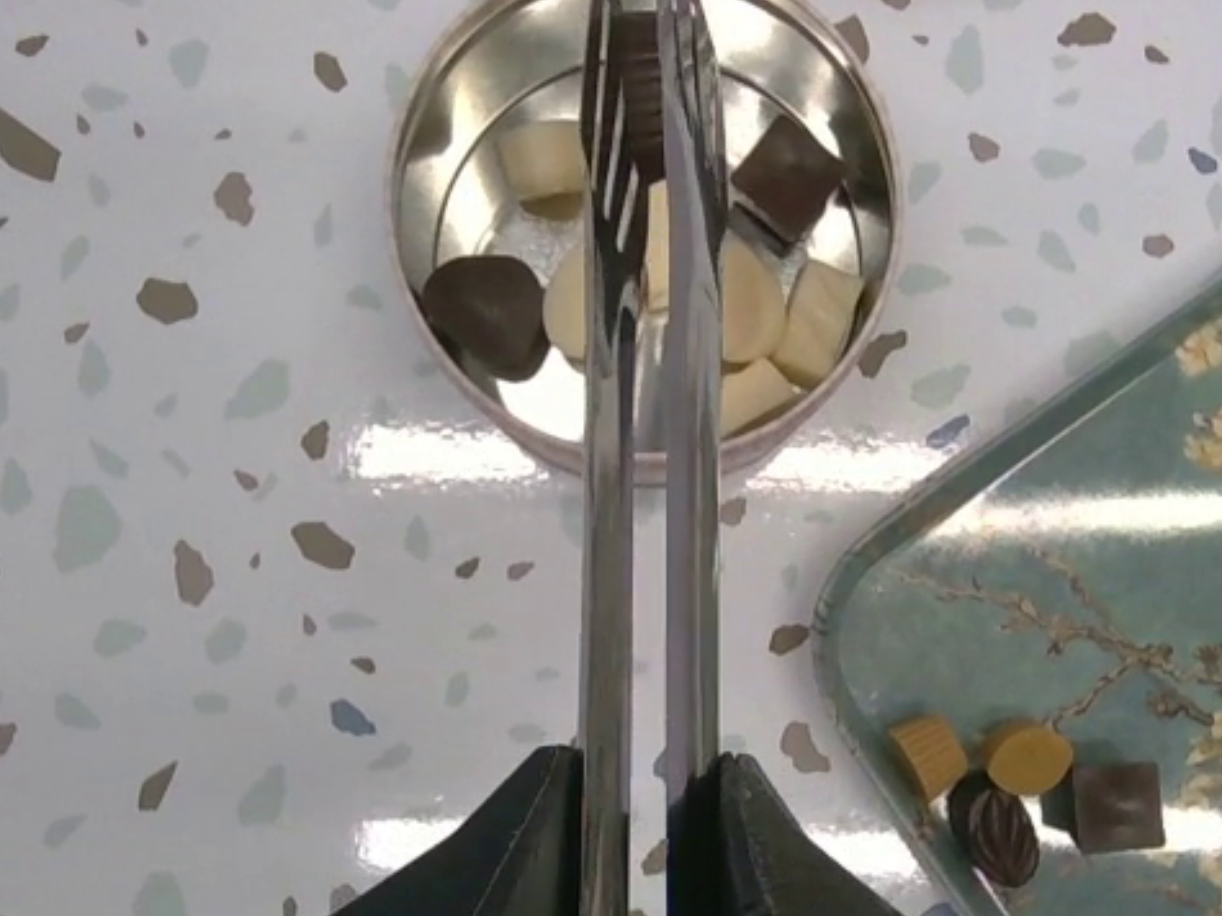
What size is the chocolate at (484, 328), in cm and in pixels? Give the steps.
Physical size ≈ 3.2 cm
Edges: (484, 256), (484, 369)
Size in the image = 369 - 256 = 113 px
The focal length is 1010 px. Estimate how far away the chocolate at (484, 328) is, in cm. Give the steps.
Distance = focal length × physical size / size in the image = 1010 × 3.2 / 113 = 28.6 cm
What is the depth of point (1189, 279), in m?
0.326
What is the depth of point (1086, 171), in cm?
32.5
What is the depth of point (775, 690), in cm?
32.3
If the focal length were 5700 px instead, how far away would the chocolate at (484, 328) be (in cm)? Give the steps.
Distance = focal length × physical size / size in the image = 5700 × 3.2 / 113 = 161.4 cm
